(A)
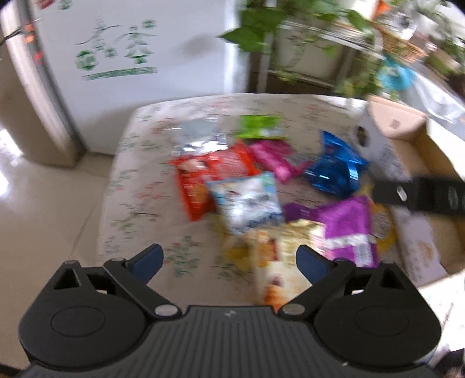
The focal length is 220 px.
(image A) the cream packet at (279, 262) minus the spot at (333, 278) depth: 8.7 centimeters.
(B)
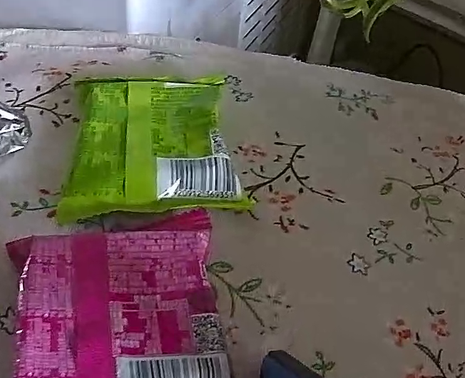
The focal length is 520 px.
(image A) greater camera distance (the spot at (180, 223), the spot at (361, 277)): The spot at (180, 223).
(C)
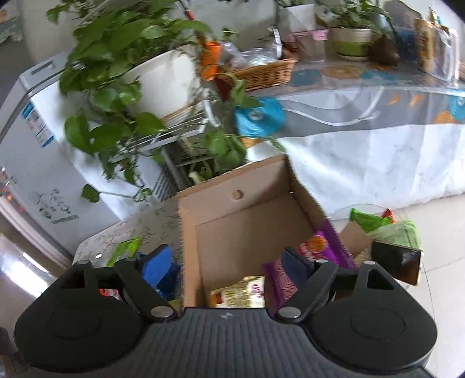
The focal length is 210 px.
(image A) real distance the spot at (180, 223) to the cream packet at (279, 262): 12.7 centimeters.
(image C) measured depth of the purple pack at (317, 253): 22.9 centimeters.
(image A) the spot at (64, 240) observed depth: 51.5 centimeters.
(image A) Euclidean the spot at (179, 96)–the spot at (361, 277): 45.9 centimeters.
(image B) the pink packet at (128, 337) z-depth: 14.5 centimeters.
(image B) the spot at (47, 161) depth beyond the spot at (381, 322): 3.1 centimeters.
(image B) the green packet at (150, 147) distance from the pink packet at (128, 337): 8.5 centimeters.
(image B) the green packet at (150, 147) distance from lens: 20.6 centimeters.
